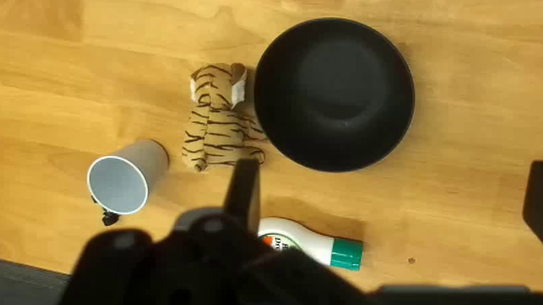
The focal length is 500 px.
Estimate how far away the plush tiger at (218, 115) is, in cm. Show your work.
Real span ~ 11.5 cm
Edge pixels: (211, 64), (226, 165)
Span in the image = sqrt((226 - 211)**2 + (165 - 64)**2) = 102 px
Depth = focal length * real span / span in the image = 500 * 11.5 / 102 = 56.4 cm
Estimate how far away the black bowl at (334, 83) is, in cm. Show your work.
Real span ~ 17.2 cm
Edge pixels: (254, 95), (414, 95)
Span in the image = 414 - 254 = 160 px
Depth = focal length * real span / span in the image = 500 * 17.2 / 160 = 53.8 cm
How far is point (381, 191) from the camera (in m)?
0.620
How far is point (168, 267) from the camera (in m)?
0.110
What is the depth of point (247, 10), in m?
0.577
